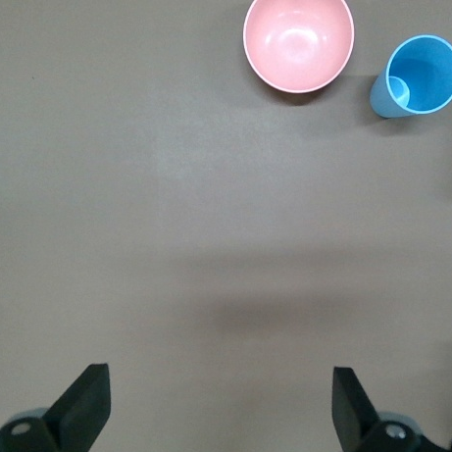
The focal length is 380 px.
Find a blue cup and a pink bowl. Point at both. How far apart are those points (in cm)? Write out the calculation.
Blue cup: at (418, 82), depth ≈ 48.9 cm
Pink bowl: at (298, 41), depth ≈ 49.9 cm
Offset across the image ≈ 16.5 cm
Depth offset = 49.9 − 48.9 = 1.0 cm
Straight-line distance = √(offset across the image² + depth offset²) = √(16.5² + 1.0²) = 16.5 cm
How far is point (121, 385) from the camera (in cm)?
57.8
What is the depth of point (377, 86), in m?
0.470
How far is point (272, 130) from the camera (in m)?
0.525
